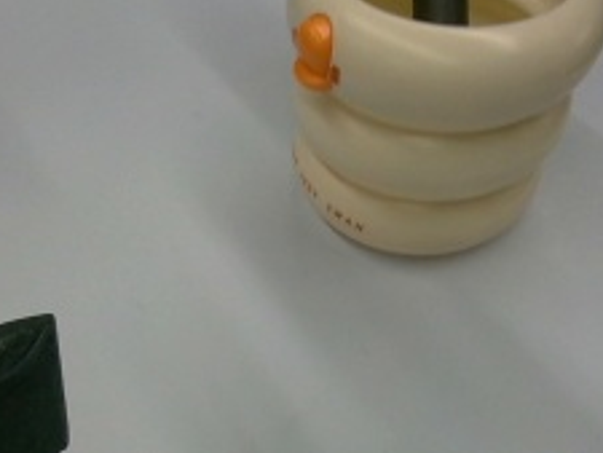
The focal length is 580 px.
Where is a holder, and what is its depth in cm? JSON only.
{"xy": [448, 105], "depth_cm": 16.8}
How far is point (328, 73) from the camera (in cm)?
17.6
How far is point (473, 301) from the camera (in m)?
0.227
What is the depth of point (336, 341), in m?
0.220
